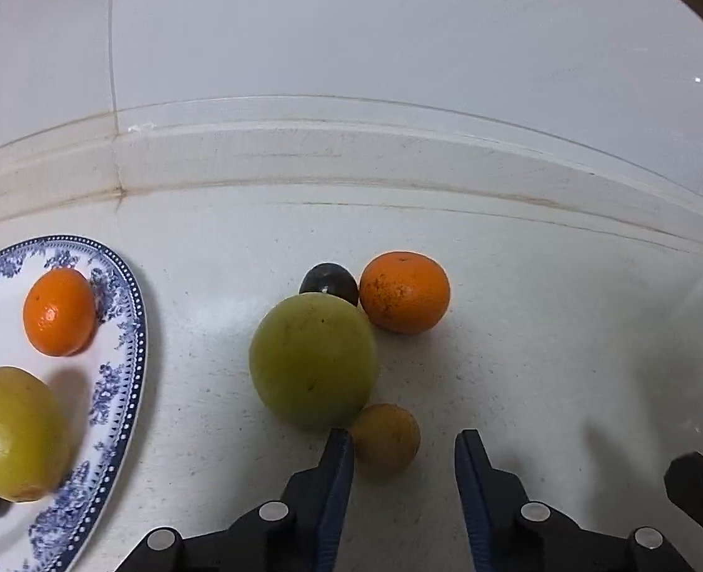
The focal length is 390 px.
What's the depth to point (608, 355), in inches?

7.5 in.

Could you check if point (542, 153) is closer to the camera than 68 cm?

Yes.

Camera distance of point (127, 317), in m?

0.157 m.

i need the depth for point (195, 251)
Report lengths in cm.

21.2 cm.

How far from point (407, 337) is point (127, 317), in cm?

13.5 cm.

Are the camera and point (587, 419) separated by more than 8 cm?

Yes.

